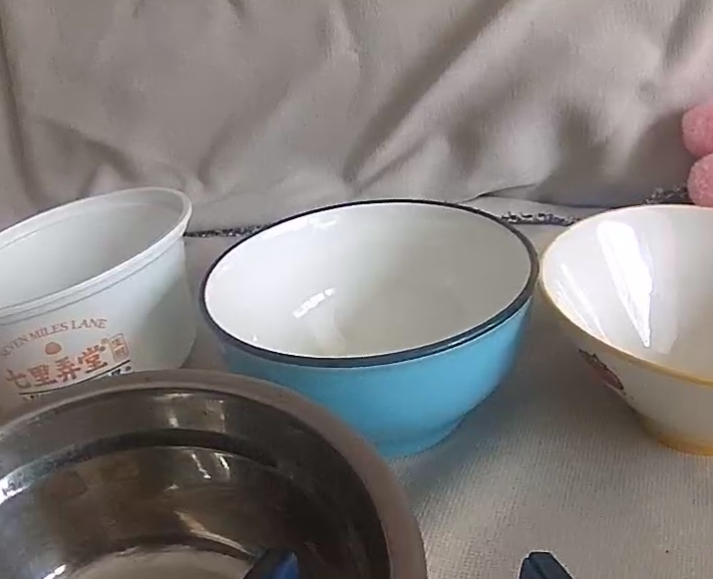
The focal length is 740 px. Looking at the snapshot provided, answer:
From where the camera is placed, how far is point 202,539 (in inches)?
8.69

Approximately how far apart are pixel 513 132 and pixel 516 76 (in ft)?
0.13

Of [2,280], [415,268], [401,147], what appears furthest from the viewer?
[401,147]

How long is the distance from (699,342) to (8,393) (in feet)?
1.07

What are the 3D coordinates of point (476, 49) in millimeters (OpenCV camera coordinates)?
(79, -167, 490)

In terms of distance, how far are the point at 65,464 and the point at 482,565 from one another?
14.4 cm

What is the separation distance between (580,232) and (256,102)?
1.015 feet

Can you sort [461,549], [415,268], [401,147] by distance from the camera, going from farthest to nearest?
[401,147]
[415,268]
[461,549]

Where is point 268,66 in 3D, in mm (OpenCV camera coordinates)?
(-66, -167, 535)

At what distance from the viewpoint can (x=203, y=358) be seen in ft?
1.27

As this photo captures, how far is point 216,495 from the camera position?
216 mm

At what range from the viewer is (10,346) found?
30.5 cm

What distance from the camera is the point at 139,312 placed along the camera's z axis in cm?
32.5

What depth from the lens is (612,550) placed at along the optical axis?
241mm

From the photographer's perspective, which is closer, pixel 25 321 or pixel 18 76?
pixel 25 321

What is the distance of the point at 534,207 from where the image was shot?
0.52 meters

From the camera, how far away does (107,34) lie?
1.801 ft

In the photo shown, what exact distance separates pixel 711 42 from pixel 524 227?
19.7 centimetres

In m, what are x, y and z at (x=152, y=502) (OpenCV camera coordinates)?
(-0.065, 0.065, 0.220)

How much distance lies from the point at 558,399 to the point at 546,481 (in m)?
0.05

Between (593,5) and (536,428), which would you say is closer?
(536,428)

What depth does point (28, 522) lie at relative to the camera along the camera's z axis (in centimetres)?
20.9

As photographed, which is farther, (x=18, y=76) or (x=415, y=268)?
(x=18, y=76)
